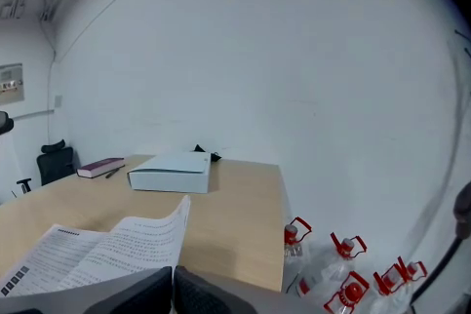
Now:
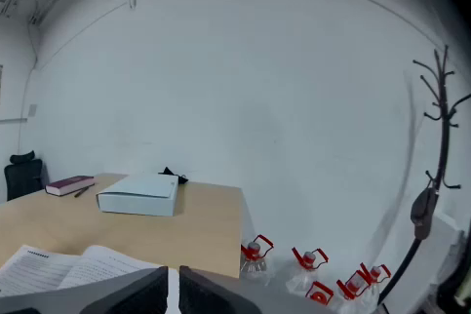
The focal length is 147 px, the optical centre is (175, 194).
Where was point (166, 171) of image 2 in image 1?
[197, 148]
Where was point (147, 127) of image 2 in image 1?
[175, 104]
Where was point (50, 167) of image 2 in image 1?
[81, 153]
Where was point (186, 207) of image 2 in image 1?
[221, 184]
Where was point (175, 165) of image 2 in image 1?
[206, 142]
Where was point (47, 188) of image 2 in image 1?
[78, 172]
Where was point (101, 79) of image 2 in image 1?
[123, 61]
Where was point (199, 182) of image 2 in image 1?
[233, 160]
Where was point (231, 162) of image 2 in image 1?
[267, 137]
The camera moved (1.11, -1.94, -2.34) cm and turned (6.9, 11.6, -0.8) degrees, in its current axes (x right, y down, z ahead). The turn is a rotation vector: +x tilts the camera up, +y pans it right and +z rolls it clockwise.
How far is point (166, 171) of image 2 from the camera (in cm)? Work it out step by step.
Match in image 1: (197, 148)
Lens distortion: small
Without the rotation = (197, 148) rotated by (-6.9, -11.6, 0.8) degrees = (167, 167)
Shift in y = 167 - 171 = -4 px, too small to triangulate
Depth by eye ≈ 86.8 cm
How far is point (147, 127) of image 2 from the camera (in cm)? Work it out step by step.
Match in image 1: (175, 104)
Lens distortion: too large to triangulate
Depth by eye ≈ 83.3 cm
